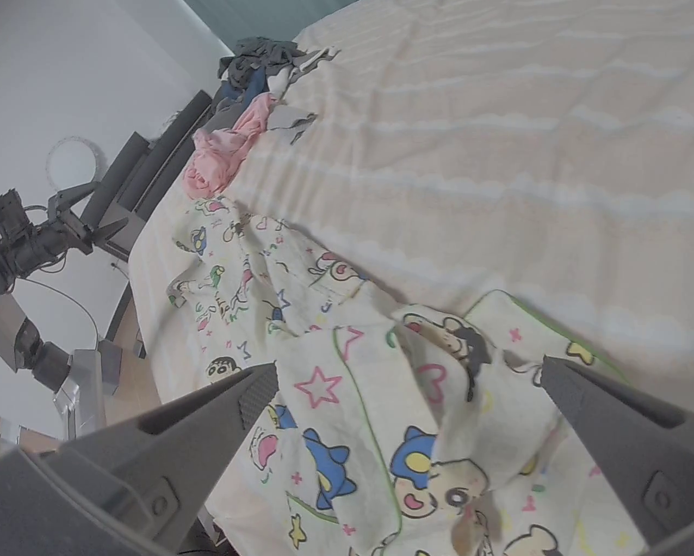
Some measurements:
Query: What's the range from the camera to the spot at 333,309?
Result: ~209 mm.
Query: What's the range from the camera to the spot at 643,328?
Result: ~97 mm.
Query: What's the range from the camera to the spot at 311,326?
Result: ~211 mm.
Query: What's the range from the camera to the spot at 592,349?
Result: ~113 mm.
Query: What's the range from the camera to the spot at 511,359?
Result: ~142 mm.
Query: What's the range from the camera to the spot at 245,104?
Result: ~750 mm.
